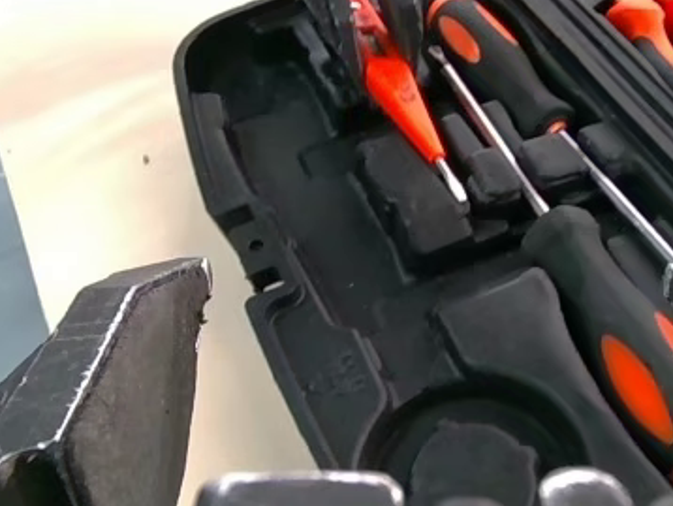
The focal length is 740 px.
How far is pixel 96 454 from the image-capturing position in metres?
0.06

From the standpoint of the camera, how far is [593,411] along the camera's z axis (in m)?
0.19

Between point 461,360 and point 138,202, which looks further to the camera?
point 138,202

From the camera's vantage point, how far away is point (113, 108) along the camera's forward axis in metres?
0.32

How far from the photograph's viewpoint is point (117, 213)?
11.22 inches

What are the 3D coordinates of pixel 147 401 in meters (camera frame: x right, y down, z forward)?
(-0.019, 0.015, 0.076)

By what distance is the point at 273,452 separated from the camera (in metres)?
0.22

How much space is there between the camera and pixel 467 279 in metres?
0.23

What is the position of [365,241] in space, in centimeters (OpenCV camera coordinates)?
(1.0, -0.4, 25.2)

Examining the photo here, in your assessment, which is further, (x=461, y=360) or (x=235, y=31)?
(x=235, y=31)

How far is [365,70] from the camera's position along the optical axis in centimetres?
27.2

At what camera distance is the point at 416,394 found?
20.3 cm

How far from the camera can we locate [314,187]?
0.27 m

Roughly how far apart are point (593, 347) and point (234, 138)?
0.506 ft

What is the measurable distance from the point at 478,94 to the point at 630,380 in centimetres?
12.7

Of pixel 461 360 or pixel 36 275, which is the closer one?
pixel 461 360

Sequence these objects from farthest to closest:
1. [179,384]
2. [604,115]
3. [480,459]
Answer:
[604,115], [480,459], [179,384]

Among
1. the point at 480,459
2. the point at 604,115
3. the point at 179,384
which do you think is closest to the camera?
the point at 179,384

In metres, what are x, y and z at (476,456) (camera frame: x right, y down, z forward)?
(0.037, 0.053, 0.191)

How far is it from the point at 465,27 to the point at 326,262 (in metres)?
0.11

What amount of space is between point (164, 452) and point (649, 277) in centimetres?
17.7

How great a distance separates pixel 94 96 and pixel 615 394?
0.25 metres

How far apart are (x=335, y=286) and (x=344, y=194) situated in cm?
4.0
